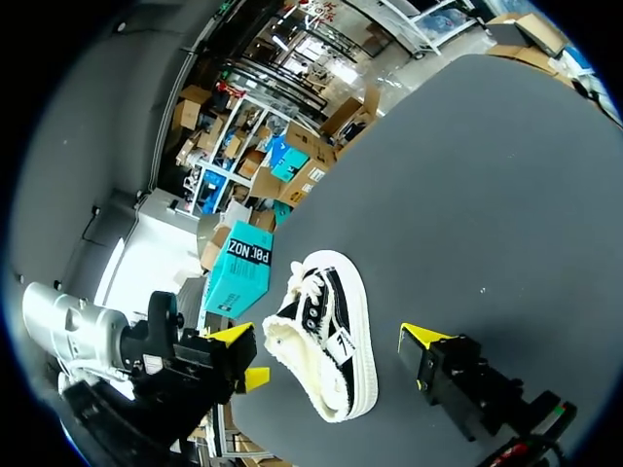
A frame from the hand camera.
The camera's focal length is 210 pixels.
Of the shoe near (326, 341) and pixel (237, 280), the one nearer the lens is the shoe near (326, 341).
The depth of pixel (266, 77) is 1917 millimetres.
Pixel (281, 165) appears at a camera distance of 1434 millimetres.
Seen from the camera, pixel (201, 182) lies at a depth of 2828 millimetres.
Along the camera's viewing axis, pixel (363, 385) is 200 millimetres out.
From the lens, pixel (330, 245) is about 402 millimetres away.
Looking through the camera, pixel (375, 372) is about 218 millimetres away.
